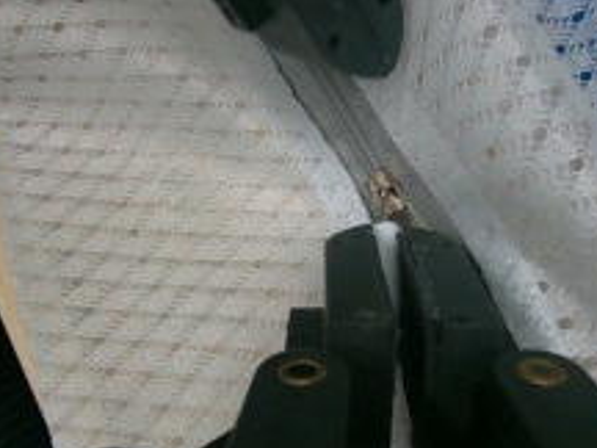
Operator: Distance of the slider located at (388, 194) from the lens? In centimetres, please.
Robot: 10.1 cm
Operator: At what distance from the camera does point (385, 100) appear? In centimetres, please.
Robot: 11.7 cm
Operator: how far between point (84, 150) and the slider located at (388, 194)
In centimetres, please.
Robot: 6.9 cm
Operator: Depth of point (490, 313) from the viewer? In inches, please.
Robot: 2.7 in
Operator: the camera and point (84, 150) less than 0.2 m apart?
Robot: Yes
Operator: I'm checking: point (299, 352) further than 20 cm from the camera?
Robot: No
